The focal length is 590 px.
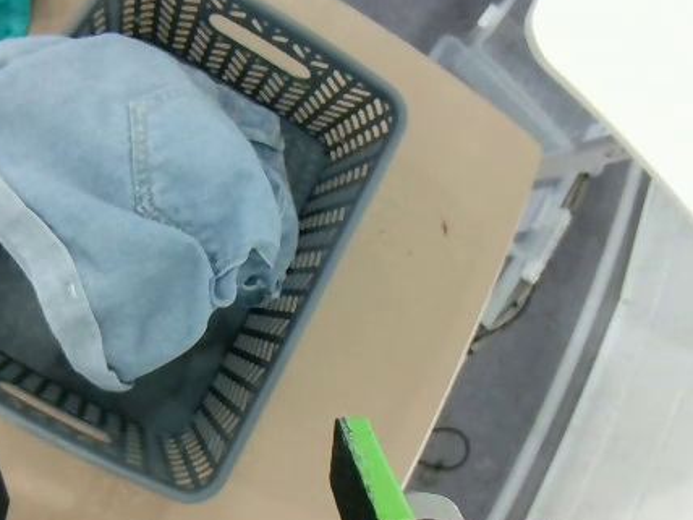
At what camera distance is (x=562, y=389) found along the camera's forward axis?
5.474 feet

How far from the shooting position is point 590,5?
65.9 cm

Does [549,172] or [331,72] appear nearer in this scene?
[331,72]

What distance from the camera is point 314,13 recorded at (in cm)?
50.3

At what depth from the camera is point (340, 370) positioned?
1.617 feet

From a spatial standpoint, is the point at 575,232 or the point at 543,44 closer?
the point at 543,44

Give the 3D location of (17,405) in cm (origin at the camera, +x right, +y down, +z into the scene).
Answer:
(-19.1, 8.4, 29.7)

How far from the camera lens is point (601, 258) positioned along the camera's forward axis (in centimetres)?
178.8

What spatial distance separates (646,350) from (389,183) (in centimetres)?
135.0

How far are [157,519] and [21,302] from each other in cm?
20.6

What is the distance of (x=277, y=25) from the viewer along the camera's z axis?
364 millimetres

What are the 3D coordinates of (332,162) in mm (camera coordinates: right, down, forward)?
(-11, -80, 483)

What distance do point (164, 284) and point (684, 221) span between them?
1.764 meters

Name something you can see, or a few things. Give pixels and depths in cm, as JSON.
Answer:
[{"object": "light blue denim garment", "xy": [114, 198], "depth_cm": 29.7}, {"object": "white table", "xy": [688, 41], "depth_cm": 74.2}]

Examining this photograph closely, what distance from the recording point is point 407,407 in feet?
1.687

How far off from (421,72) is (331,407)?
0.318 m

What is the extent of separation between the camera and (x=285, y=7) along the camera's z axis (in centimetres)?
49.3

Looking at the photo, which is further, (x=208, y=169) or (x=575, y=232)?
(x=575, y=232)
